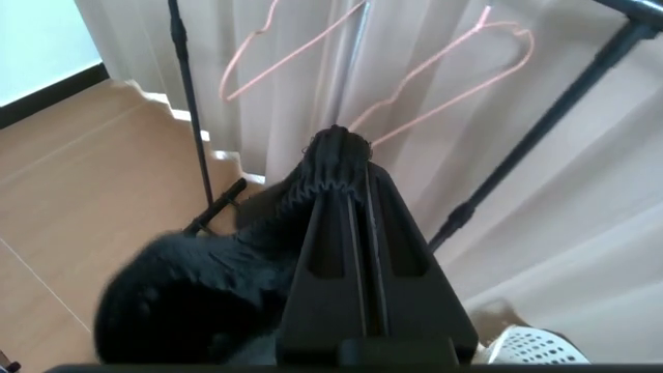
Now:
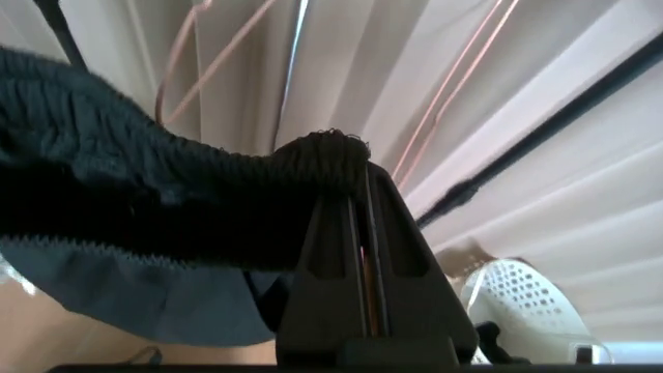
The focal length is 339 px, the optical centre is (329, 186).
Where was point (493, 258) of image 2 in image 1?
[526, 325]
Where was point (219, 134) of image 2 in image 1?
[279, 162]
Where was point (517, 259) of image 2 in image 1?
[554, 334]
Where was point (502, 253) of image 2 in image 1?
[538, 322]
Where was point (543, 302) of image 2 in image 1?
out of view
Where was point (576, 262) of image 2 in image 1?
[620, 346]
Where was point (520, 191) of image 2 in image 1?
[543, 245]
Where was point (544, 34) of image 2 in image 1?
[542, 88]
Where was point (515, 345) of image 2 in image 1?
out of view
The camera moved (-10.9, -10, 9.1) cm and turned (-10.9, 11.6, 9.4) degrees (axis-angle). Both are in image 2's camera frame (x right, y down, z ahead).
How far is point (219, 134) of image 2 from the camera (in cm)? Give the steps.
Same point in image 1: (279, 162)
Lens distortion: small
With the camera's turn undone = (279, 162) rotated by (10.9, -11.6, -9.4) degrees = (194, 108)
Parallax in y = 108 - 134 = -26 px
Pixels from centre = 108 - 186 = -78 px
Depth = (focal length * move down - pixels from centre * move ahead) / parallax = (339 * (-10) - (-78) * 9.1) / (-26) = (-3390 - (-709.8)) / (-26) = -2680.2 / (-26) = 103.1 cm
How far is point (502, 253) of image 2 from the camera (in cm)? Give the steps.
Same point in image 1: (538, 322)
Lens distortion: small
With the camera's turn undone = (538, 322) rotated by (10.9, -11.6, -9.4) degrees = (457, 217)
Parallax in x = 457 - 502 = -45 px
Pixels from centre = 457 - 329 = 128 px
Depth = (focal length * move right - pixels from centre * move ahead) / parallax = (339 * (-10.9) - 128 * 9.1) / (-45) = (-3695.1 - 1164.8) / (-45) = -4859.9 / (-45) = 108.0 cm
